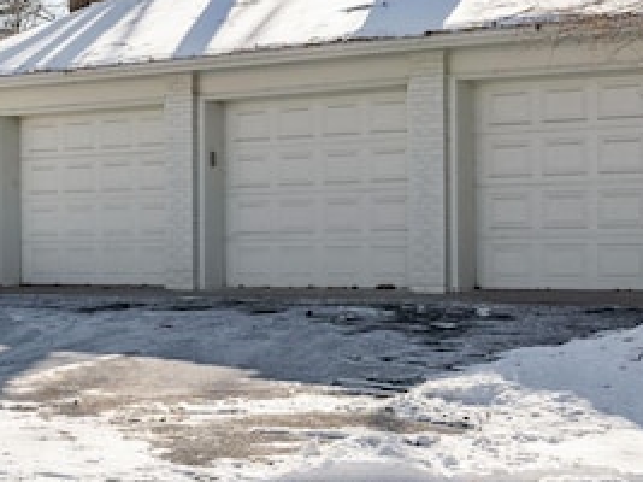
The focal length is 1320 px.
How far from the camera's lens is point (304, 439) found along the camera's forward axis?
6.07 m

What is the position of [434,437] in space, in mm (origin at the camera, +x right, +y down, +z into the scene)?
(523, 906, 6072)

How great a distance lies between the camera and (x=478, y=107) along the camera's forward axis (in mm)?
12720

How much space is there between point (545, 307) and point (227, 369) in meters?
3.48

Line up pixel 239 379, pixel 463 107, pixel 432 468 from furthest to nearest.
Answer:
pixel 463 107 > pixel 239 379 > pixel 432 468

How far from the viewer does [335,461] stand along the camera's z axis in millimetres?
5526

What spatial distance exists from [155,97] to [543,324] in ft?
20.9

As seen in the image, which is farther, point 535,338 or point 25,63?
point 25,63

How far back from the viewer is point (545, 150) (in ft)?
40.4

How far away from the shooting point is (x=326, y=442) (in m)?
5.99

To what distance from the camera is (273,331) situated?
9979mm

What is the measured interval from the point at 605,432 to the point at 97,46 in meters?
10.5

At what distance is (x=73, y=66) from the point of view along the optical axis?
1475 centimetres

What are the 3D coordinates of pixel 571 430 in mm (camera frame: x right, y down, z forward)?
(1211, 914, 6318)

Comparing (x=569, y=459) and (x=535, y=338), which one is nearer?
(x=569, y=459)

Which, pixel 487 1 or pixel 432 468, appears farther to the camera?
pixel 487 1

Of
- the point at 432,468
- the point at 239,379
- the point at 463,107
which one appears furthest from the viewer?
the point at 463,107

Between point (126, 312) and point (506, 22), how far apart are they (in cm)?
425

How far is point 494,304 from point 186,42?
5297 mm

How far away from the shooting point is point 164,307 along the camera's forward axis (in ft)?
39.8

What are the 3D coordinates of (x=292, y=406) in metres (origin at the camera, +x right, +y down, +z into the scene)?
(-0.15, 0.87, 6.97)

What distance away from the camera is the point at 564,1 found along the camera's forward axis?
12157mm

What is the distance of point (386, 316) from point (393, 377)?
288 cm
